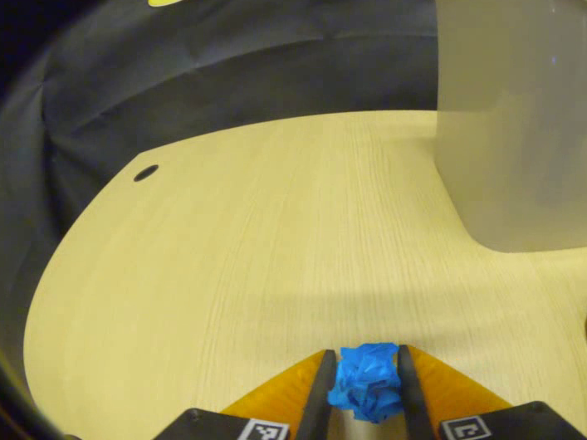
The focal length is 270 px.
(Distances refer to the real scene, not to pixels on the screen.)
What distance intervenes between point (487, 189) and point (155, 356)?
291 millimetres

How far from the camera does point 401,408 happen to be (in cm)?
8.5

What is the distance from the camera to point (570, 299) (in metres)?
0.110

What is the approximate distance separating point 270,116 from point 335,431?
24.47 inches

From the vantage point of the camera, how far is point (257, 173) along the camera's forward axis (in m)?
0.337

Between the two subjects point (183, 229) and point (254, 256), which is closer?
point (254, 256)

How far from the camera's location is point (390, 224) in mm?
219

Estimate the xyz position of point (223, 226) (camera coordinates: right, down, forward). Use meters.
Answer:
(-0.073, 0.006, 0.269)

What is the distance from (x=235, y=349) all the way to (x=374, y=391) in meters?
0.104

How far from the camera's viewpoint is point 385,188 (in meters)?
0.261

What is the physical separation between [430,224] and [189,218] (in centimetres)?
25.5

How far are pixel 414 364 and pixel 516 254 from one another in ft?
0.474

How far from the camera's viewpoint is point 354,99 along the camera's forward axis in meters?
0.522

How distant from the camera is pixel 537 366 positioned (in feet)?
0.290

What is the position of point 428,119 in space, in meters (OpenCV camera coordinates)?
(0.217, -0.202, 0.384)

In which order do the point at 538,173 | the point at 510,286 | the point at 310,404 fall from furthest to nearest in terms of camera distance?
the point at 510,286
the point at 538,173
the point at 310,404

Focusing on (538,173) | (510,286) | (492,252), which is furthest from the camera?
(492,252)

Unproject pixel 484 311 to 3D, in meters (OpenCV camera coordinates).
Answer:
(0.126, 0.071, 0.135)

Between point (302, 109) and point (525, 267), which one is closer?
point (525, 267)

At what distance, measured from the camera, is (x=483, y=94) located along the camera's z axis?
0.393ft

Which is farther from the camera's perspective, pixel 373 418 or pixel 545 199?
pixel 545 199

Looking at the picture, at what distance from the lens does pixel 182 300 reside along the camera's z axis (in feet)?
0.678

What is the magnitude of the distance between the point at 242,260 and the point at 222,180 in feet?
0.526
